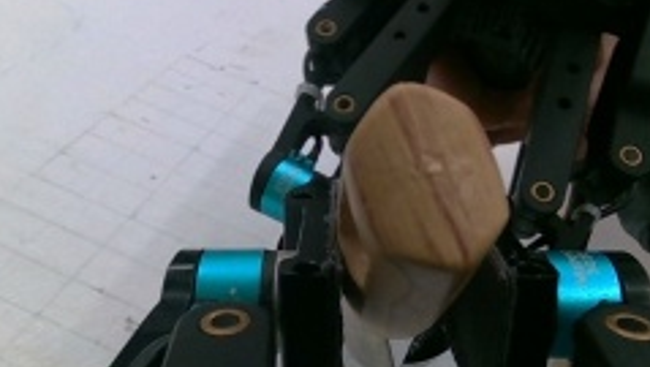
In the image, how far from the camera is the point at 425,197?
0.076 meters

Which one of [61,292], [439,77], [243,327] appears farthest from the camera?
[61,292]

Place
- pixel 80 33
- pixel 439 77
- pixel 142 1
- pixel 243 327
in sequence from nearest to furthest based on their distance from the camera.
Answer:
pixel 243 327 < pixel 439 77 < pixel 80 33 < pixel 142 1

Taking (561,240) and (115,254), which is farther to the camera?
(115,254)

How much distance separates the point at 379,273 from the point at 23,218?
8.05 inches

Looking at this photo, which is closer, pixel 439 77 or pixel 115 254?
pixel 439 77

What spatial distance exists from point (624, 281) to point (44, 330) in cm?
18.9

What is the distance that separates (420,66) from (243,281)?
91mm

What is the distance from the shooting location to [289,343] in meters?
0.080

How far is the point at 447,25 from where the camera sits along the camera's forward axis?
6.17 inches

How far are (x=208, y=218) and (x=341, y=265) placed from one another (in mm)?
190

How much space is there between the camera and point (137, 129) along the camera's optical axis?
0.983 feet

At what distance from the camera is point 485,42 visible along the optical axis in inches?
6.35

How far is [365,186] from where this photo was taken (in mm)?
79

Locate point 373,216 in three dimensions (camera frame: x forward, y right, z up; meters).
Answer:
(0.078, 0.006, -0.004)

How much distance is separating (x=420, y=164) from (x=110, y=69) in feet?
0.965

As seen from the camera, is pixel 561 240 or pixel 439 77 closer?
pixel 561 240

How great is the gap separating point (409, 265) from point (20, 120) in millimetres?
261

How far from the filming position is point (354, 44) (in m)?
0.158

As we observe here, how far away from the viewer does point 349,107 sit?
14.6cm

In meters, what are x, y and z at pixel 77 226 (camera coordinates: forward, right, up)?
(0.243, -0.101, -0.018)

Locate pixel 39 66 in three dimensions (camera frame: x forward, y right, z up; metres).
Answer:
(0.318, -0.152, 0.062)

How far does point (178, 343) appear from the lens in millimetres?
67
